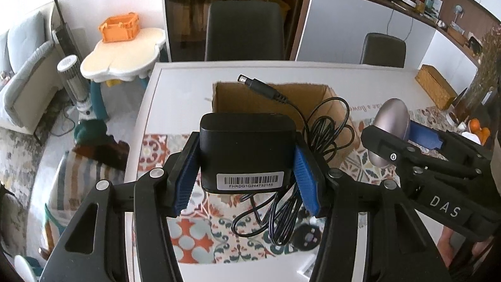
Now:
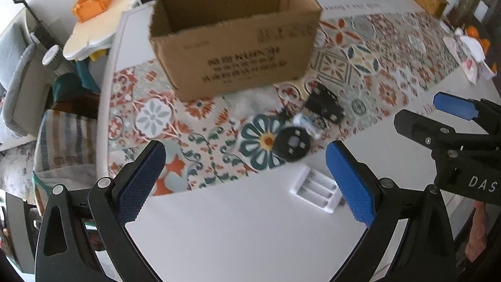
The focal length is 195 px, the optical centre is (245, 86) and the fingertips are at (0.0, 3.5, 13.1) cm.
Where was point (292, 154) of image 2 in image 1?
[306, 246]
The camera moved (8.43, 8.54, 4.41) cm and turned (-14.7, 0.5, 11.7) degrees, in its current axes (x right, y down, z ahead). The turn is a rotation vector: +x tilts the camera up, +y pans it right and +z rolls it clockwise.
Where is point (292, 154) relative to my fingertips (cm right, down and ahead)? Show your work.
Match in image 1: (306, 246)
Lens distortion: too large to triangulate
Depth ≈ 25.8 cm
Right of the camera ≈ 6.7 cm
Down from the camera ≈ 9.5 cm
From the fingertips = (right, down, depth) - fingertips = (6.7, 9.5, 25.8) - (0.0, 3.5, 13.1) = (6.7, 6.0, 12.7) cm
Between the fingers? no
